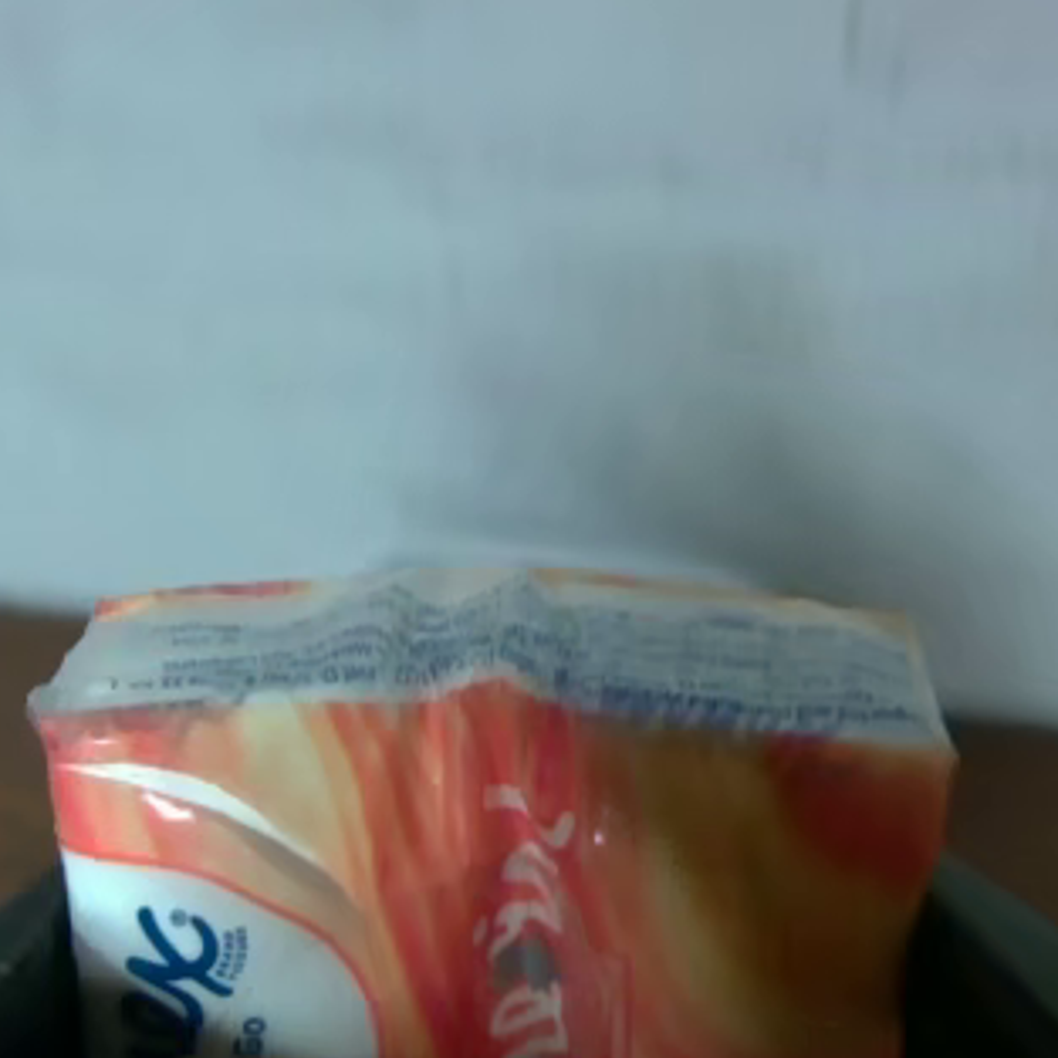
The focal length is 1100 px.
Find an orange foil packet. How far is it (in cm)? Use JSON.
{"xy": [498, 816], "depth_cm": 7.1}
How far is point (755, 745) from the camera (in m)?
0.07
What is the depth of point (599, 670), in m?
0.08
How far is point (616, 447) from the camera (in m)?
0.22
